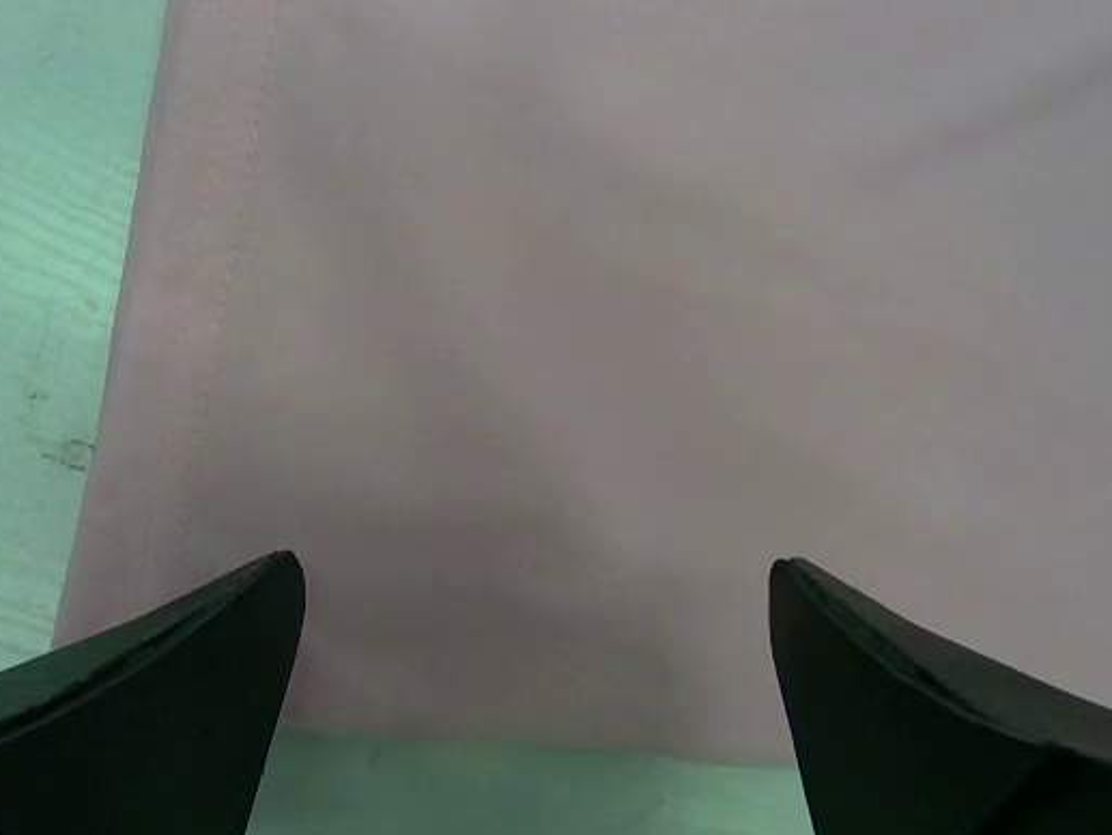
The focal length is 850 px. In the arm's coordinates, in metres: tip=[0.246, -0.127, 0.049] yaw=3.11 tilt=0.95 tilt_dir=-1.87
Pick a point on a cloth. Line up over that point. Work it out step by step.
Cloth: at (573, 287)
Spot straight below the gripper: (491, 557)
Error right in the picture ≈ 0.017 m
Error up in the picture ≈ 0.059 m
Picture right, in the arm's axes = (cos(yaw), sin(yaw)) = (cos(3.11), sin(3.11)) = (-1.000, 0.032)
Picture up, in the arm's axes = (-sin(yaw), cos(yaw)) = (-0.032, -1.000)
Move = error right * picture right + error up * picture up = 0.017 * (-1.000, 0.032) + 0.059 * (-0.032, -1.000) = (-0.019, -0.058) m
Target = tip + move = (0.246, -0.127) + (-0.019, -0.058) = (0.227, -0.185) m
Length of the move = sqrt((-0.019)^2 + (-0.058)^2) = 0.061 m
Lined up already (within 0.02 m)? 0.061 >= 0.02, so no
